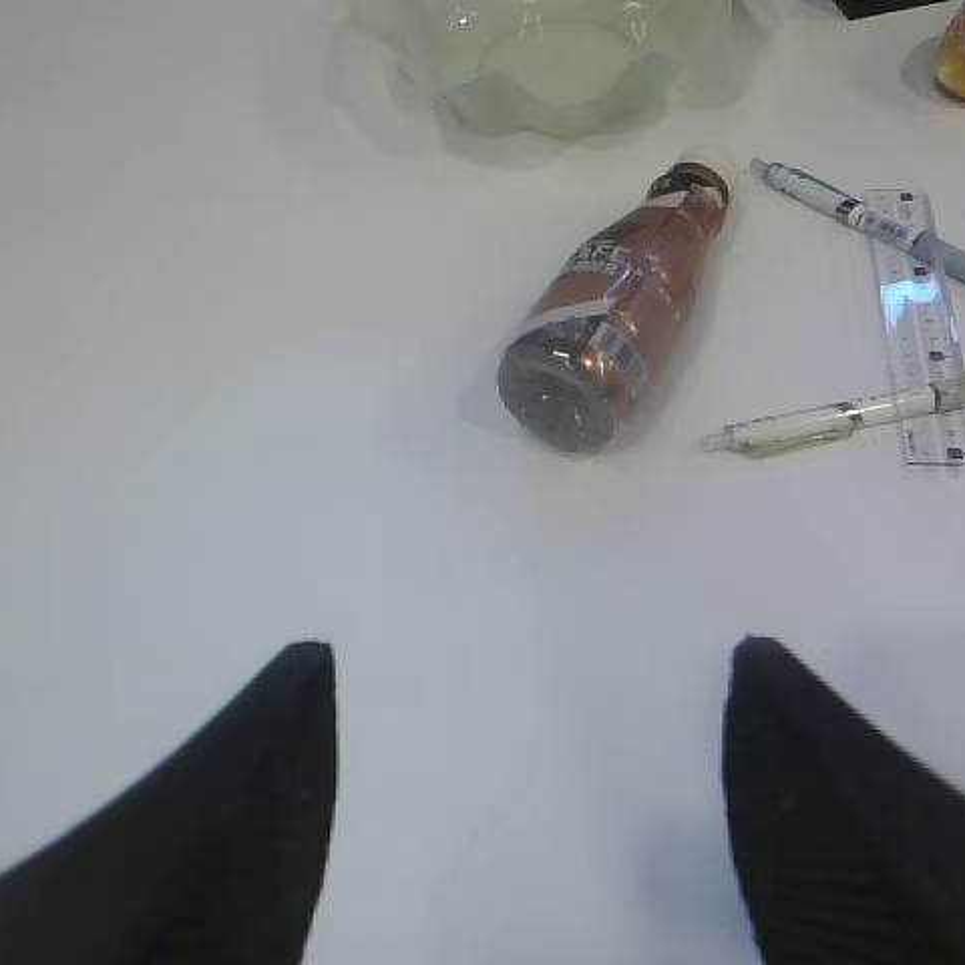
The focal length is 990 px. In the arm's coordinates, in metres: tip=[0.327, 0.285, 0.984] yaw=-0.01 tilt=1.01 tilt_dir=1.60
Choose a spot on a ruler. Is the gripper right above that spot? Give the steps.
Ruler: pixel (917, 324)
Spot straight below the gripper: below the image
Error right in the image ≈ 0.159 m
Error up in the image ≈ 0.258 m
Image right, in the arm's axes = (cos(yaw), sin(yaw)) = (cos(-0.01), sin(-0.01)) = (1.000, -0.010)
Image up, in the arm's axes = (-sin(yaw), cos(yaw)) = (0.010, 1.000)
Move = error right × image right + error up × image up = 0.159 × (1.000, -0.010) + 0.258 × (0.010, 1.000) = (0.162, 0.256) m
New position = tip + move = (0.327, 0.285) + (0.162, 0.256) = (0.489, 0.541) m
Length of the move = √(0.162² + 0.256²) = 0.303 m
Lined up (within 0.02 m)? 0.303 ≥ 0.02, so no
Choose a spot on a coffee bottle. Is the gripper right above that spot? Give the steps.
Coffee bottle: pixel (622, 302)
Spot straight below the gripper: below the image
Error right in the image ≈ 0.029 m
Error up in the image ≈ 0.229 m
Image right, in the arm's axes = (cos(yaw), sin(yaw)) = (cos(-0.01), sin(-0.01)) = (1.000, -0.010)
Image up, in the arm's axes = (-sin(yaw), cos(yaw)) = (0.010, 1.000)
Move = error right × image right + error up × image up = 0.029 × (1.000, -0.010) + 0.229 × (0.010, 1.000) = (0.031, 0.229) m
New position = tip + move = (0.327, 0.285) + (0.031, 0.229) = (0.358, 0.514) m
Length of the move = √(0.031² + 0.229²) = 0.231 m
Lined up (within 0.02 m)? 0.231 ≥ 0.02, so no
